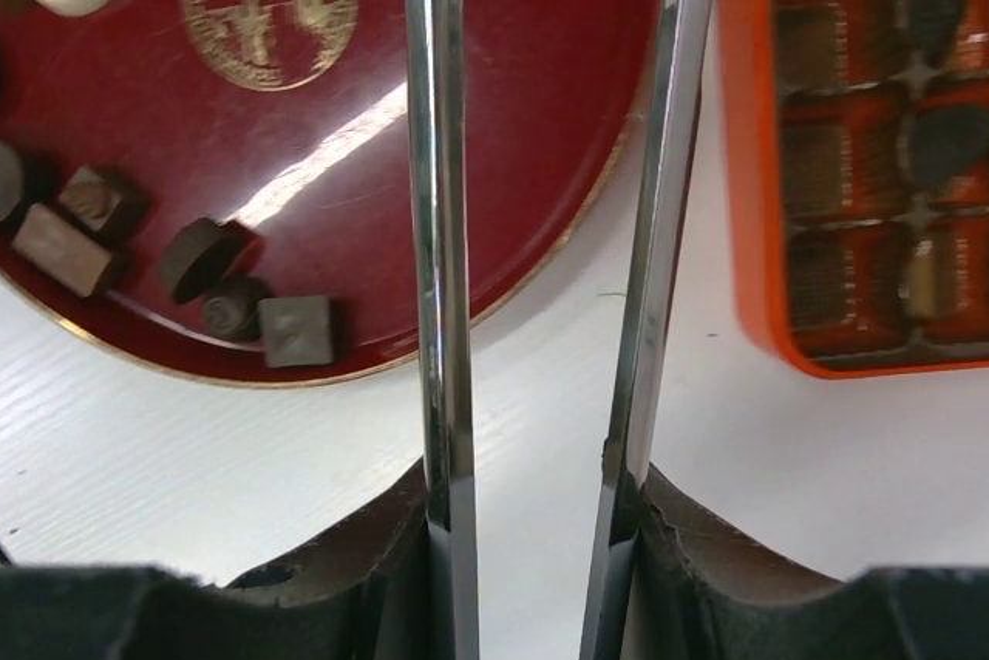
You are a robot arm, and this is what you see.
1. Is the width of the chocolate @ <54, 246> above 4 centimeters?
No
